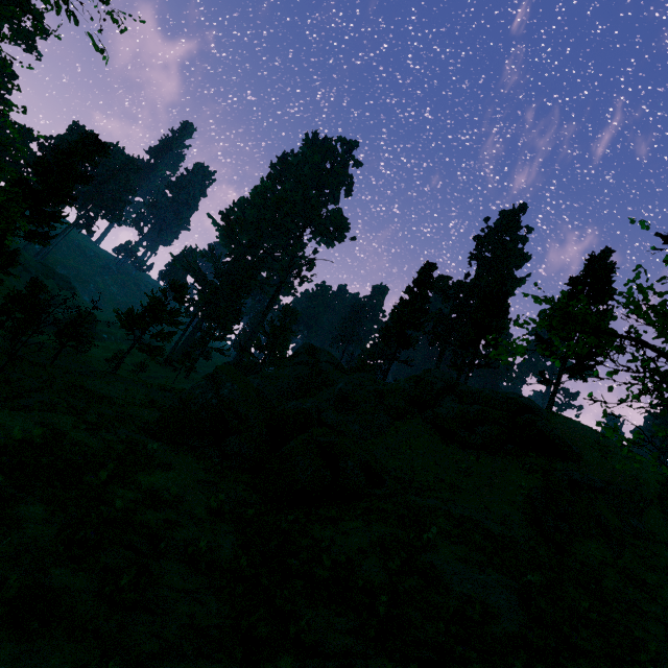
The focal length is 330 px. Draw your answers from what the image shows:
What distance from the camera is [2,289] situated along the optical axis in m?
55.5

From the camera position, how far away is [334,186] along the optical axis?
71688mm

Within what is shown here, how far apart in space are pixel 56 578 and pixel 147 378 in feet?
167

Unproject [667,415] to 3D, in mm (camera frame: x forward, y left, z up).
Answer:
(65375, -65273, -16037)

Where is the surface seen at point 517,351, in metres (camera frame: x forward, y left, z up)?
(5.78, -3.17, -0.30)

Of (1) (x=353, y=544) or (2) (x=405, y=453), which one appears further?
(2) (x=405, y=453)

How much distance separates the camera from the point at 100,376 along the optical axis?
31.0 meters

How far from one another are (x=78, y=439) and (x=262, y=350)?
41850 millimetres

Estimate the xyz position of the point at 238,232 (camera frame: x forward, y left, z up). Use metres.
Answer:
(73.50, 21.02, 22.39)

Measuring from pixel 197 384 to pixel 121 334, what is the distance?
183 feet

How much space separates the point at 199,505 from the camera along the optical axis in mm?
11078

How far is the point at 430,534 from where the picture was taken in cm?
1073

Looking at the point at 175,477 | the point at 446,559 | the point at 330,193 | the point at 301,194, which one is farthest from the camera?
the point at 330,193

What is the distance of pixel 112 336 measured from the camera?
6078 centimetres

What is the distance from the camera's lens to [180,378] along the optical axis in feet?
182

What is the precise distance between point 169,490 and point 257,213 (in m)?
63.8

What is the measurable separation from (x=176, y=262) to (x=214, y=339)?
21875mm

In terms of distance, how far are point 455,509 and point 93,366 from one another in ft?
155

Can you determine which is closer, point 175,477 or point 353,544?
point 353,544

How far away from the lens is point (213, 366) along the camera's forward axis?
76.9 m

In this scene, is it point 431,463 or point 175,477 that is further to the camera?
point 431,463

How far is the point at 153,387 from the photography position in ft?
107

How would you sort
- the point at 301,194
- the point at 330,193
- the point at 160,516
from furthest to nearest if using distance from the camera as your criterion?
1. the point at 330,193
2. the point at 301,194
3. the point at 160,516
